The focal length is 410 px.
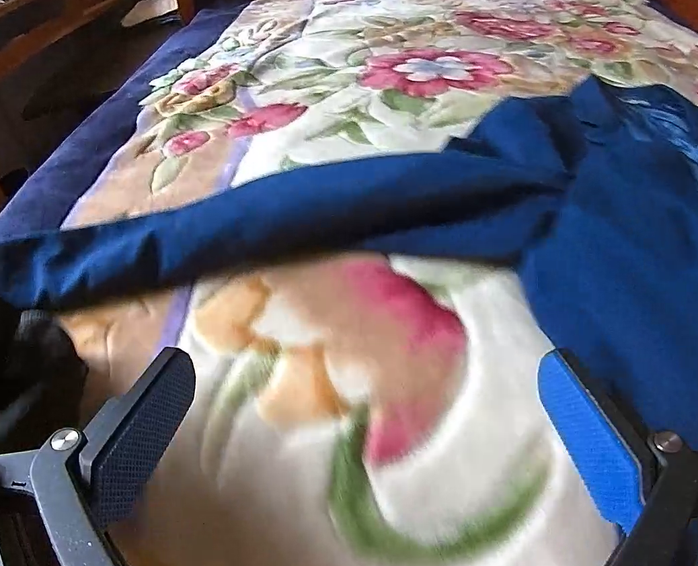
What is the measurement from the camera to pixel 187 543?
14.6 cm

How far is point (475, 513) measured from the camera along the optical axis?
0.15 metres

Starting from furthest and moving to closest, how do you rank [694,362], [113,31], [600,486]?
[113,31], [694,362], [600,486]

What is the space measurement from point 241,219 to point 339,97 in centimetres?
24.0

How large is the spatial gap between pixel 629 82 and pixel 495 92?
0.24 meters

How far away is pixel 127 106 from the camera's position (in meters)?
0.44

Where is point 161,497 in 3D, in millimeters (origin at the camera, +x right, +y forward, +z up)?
(-87, 160, -102)

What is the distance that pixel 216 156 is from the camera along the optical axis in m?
0.35

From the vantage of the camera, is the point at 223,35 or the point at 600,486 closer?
the point at 600,486

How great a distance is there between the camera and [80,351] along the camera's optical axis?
21.6 centimetres

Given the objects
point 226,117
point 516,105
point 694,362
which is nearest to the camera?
point 694,362

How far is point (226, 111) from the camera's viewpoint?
1.344 feet

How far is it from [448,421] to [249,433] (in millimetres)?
92

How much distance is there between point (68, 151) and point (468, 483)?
1.579 feet

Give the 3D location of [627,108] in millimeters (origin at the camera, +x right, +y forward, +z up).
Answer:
(309, 353, 186)

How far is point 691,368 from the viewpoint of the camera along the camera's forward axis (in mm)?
166

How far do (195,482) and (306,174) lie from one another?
19.0 cm

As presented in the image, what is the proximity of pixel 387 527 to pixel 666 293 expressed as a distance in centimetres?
20.2

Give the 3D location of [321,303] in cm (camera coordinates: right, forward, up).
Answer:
(-1.5, 23.2, -1.1)

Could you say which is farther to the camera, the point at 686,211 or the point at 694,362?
the point at 686,211

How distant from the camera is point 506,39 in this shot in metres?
0.55

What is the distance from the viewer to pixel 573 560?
0.415ft
